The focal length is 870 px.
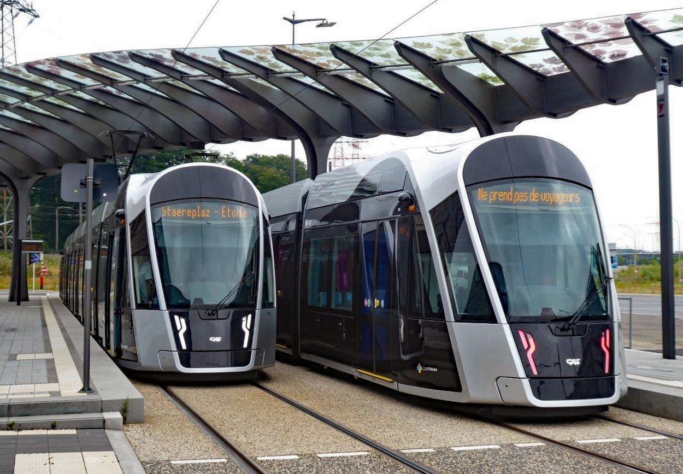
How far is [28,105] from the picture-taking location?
28438 millimetres

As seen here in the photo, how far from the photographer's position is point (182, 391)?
457 inches

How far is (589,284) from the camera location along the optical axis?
942 cm

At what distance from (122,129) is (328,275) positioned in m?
17.7

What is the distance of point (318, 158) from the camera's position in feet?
76.0

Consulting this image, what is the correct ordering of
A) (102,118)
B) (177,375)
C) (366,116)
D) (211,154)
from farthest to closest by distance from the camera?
(102,118)
(366,116)
(211,154)
(177,375)

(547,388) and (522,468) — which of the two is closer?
(522,468)

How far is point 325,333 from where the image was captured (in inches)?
510

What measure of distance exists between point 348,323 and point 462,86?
291 inches

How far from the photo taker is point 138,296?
476 inches

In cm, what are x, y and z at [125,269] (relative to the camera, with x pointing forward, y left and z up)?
(1247, 308, -46)

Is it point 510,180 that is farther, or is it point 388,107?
point 388,107

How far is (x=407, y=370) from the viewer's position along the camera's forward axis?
10109mm

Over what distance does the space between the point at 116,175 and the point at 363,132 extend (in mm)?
13213

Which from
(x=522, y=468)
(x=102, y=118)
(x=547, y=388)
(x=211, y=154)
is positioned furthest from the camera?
(x=102, y=118)

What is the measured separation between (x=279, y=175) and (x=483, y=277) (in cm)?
6072

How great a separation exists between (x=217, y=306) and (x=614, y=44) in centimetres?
847

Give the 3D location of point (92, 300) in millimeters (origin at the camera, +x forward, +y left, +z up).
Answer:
(17609, 5038, -1291)

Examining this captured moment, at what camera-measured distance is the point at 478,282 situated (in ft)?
30.2

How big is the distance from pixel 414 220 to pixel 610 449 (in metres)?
3.54

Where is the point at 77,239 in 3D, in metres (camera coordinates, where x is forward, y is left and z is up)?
(28.00, 8.47, -0.09)

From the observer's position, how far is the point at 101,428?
812 cm

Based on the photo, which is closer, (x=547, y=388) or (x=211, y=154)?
(x=547, y=388)
